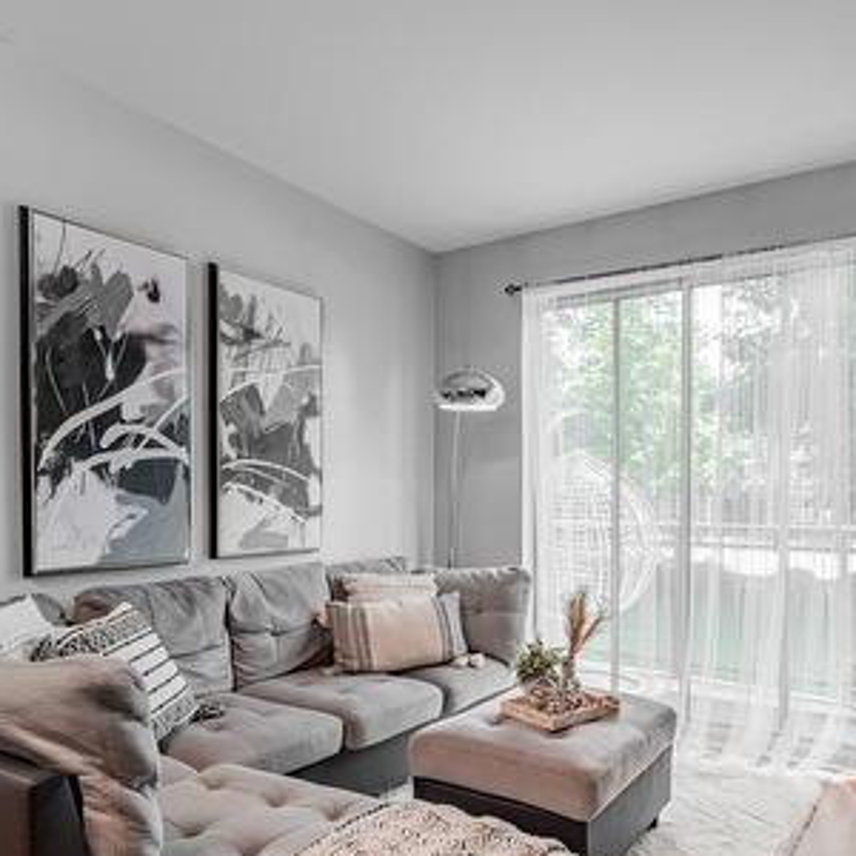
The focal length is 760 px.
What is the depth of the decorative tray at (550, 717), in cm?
238.8
